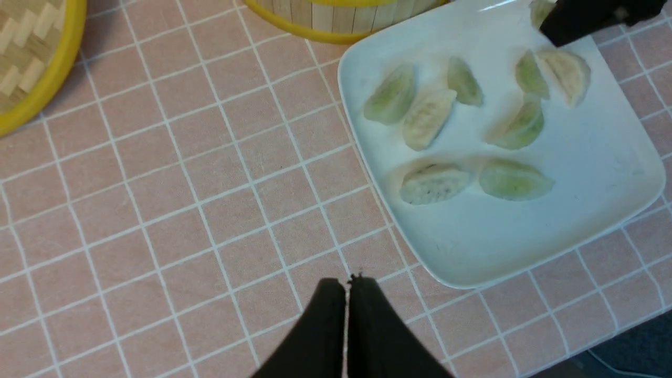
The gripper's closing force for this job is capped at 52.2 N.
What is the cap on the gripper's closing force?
The closing force is capped at 52.2 N.
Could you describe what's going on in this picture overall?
A camera looks down on a pinkish surface with a white grid pattern, where a pale dish holds several green and cream dumpling-shaped pieces. Round woven items with yellow rims sit along the top and left edges. Dark gripper parts poke in from the bottom and the upper right.
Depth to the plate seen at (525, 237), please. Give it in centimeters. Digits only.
40.8
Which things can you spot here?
I can spot a white dish, dumpling-like pieces, woven items with yellow rims, dark gripper parts and a grid-patterned surface.
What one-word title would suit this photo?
Dumplings
